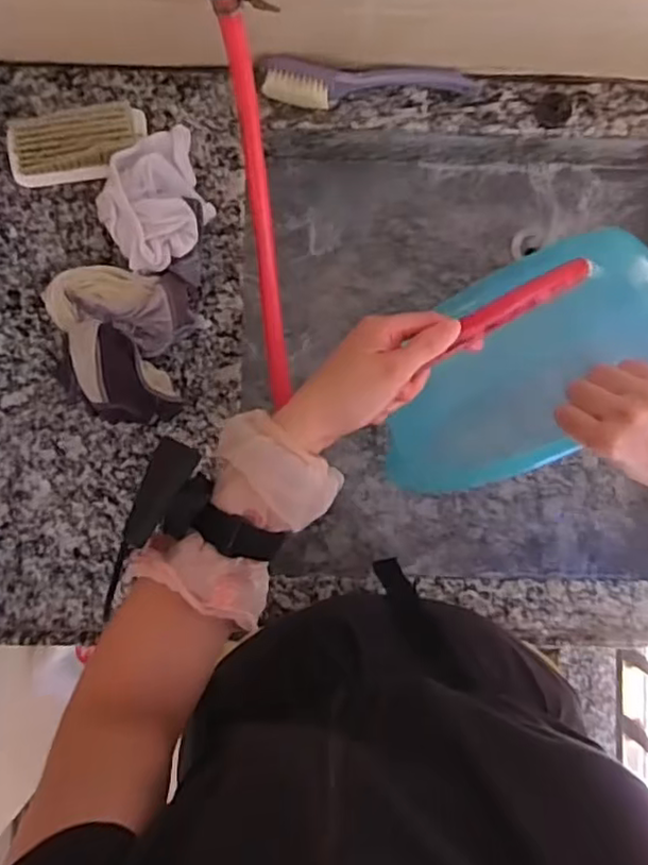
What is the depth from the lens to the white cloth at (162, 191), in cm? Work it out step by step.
Edge pixels: (127, 148), (166, 269)
Physical span across the line of sight: about 12.6 cm
Span in the image = sqrt((166 - 127)^2 + (269 - 148)^2) = 127 px
Focal length: about 690 px
Depth = focal length * physical span / span in the image = 690 * 12.6 / 127 = 68.5 cm
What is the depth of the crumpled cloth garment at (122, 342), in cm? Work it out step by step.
Edge pixels: (115, 266), (115, 423)
Physical span across the line of sight: about 15.2 cm
Span in the image = 423 - 266 = 157 px
Depth = focal length * physical span / span in the image = 690 * 15.2 / 157 = 66.8 cm
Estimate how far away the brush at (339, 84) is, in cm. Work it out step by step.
Edge pixels: (257, 70), (475, 90)
Physical span across the line of sight: about 22.4 cm
Span in the image = sqrt((475 - 257)^2 + (90 - 70)^2) = 219 px
Depth = focal length * physical span / span in the image = 690 * 22.4 / 219 = 70.6 cm
